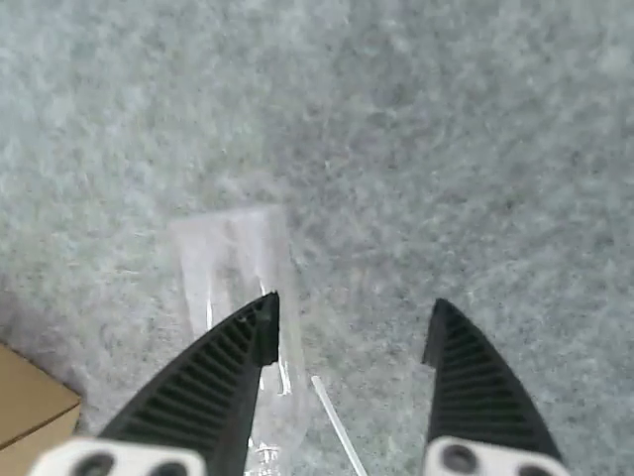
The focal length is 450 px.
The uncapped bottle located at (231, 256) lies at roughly twenty centimetres from the camera.
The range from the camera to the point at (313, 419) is nineteen centimetres.
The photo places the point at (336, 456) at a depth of nineteen centimetres.
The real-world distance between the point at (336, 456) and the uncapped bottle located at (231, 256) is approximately ten centimetres.
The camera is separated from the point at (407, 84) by eighteen centimetres.
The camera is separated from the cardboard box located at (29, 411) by twenty-two centimetres.
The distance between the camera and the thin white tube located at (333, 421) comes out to nineteen centimetres.
